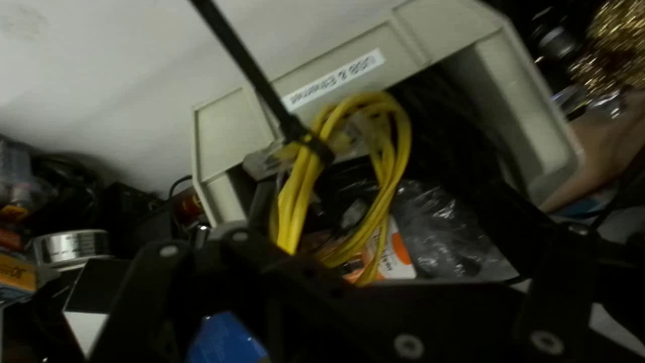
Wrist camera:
I'd like the distance from the camera to point (192, 203). Report lengths in inches. No need to be exact.
=> The camera is 14 inches from point (192, 203).
Say which is nearer to the lens: point (510, 46) or the spot at pixel (397, 257).
=> point (510, 46)
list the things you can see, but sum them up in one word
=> clutter
Estimate the camera's range to point (31, 155). Report lengths in inches. No need to be exact.
=> 11 inches, roughly.
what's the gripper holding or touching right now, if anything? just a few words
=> a coiled yellow cable
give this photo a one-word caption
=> cables
Please identify which of point (593, 346) and the grey bin at pixel (227, 131) is nearest the camera.
=> Should be point (593, 346).
